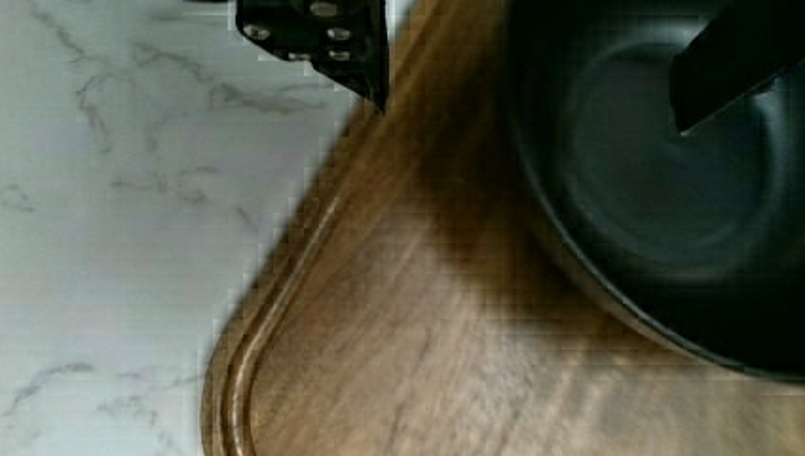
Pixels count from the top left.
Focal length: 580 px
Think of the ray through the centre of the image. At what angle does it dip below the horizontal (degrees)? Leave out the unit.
78
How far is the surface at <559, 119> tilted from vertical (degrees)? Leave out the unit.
69
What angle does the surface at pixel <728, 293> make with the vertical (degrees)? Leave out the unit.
54
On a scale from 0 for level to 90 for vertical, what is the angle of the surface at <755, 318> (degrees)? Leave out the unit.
58
